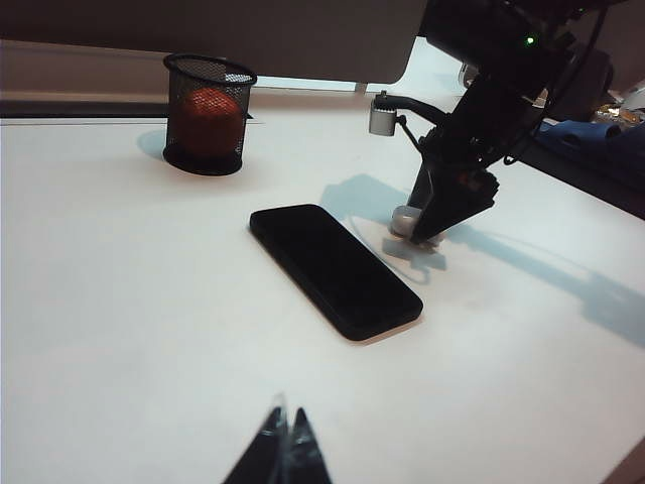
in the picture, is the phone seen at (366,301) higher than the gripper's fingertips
yes
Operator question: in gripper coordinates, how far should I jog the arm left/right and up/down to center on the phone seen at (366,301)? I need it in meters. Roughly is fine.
0.03 m to the right, 0.13 m down
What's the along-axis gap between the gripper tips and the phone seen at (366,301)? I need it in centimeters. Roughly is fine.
21 cm
